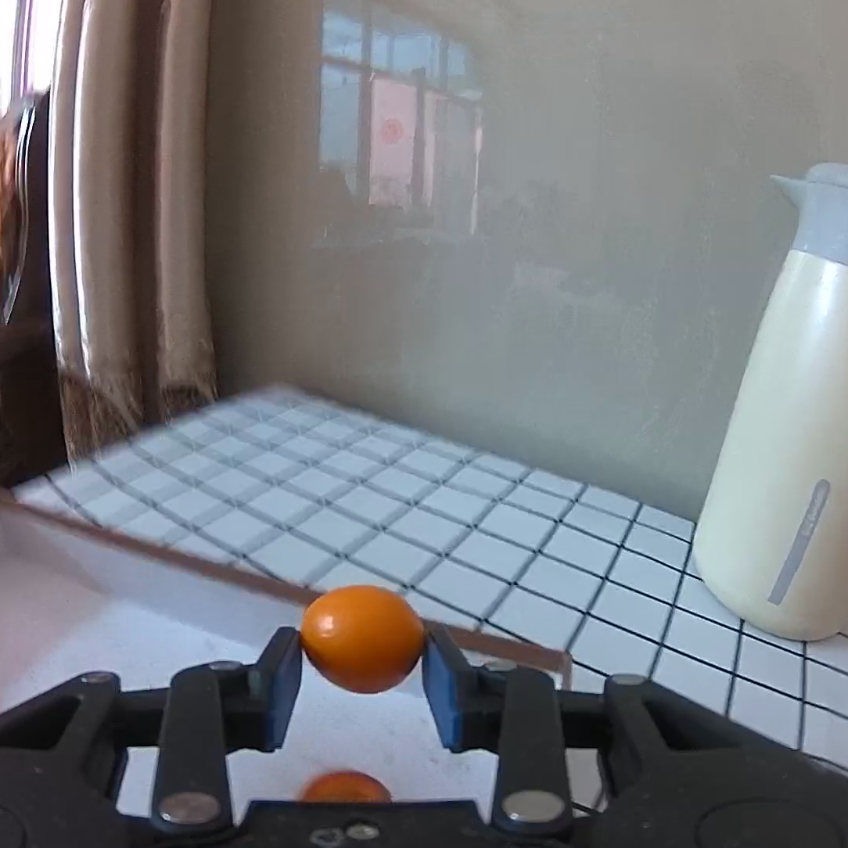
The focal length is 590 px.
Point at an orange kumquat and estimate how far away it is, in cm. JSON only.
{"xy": [361, 637], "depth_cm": 13.5}
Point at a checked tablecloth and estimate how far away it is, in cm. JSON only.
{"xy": [379, 481], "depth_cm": 43.7}
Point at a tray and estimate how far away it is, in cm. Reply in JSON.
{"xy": [66, 622], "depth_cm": 28.1}
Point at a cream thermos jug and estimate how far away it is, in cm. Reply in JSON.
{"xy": [832, 442], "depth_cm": 23.2}
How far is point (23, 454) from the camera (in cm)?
69.6
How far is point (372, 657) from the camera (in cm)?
13.5
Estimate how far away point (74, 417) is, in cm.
63.3
